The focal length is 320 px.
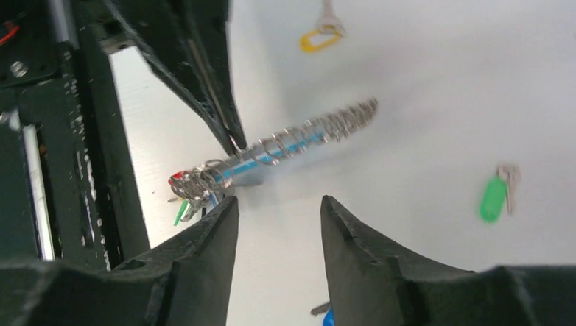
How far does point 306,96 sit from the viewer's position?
1.131ft

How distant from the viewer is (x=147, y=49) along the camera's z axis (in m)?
0.14

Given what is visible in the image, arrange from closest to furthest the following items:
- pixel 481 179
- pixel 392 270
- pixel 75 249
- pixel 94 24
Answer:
pixel 392 270, pixel 94 24, pixel 75 249, pixel 481 179

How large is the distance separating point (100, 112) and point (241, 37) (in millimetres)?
178

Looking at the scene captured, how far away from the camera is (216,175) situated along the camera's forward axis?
21.4 centimetres

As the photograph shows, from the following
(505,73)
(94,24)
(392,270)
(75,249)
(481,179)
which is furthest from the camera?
(505,73)

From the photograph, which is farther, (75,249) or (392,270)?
(75,249)

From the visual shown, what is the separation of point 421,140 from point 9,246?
1.392 ft

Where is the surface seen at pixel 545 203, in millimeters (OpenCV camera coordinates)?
(269, 42, 331)

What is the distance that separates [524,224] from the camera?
326 mm

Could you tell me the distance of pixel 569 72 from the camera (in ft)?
1.20

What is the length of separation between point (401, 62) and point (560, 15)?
0.20 meters

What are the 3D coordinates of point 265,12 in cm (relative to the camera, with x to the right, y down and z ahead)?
(-2.6, -17.4, 36.4)

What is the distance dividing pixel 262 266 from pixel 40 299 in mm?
288

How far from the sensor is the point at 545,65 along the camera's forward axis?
1.198 ft

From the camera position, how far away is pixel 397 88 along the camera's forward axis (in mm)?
351

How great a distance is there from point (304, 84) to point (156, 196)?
0.640 feet

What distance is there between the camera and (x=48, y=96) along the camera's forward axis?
0.33m

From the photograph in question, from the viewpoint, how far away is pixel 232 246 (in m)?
0.13

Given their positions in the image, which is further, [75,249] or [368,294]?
[75,249]

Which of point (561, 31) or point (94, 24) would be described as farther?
point (561, 31)

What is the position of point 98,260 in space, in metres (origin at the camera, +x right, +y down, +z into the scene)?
(-0.183, 0.094, 0.298)

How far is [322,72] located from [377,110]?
73 mm
